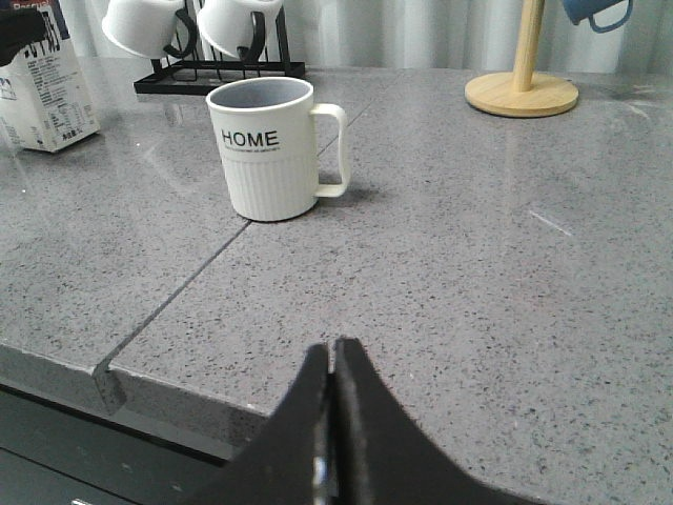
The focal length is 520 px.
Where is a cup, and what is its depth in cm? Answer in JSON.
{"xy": [263, 116], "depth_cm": 36.8}
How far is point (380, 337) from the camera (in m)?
0.31
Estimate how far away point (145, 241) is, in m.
0.42
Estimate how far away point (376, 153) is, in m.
0.53
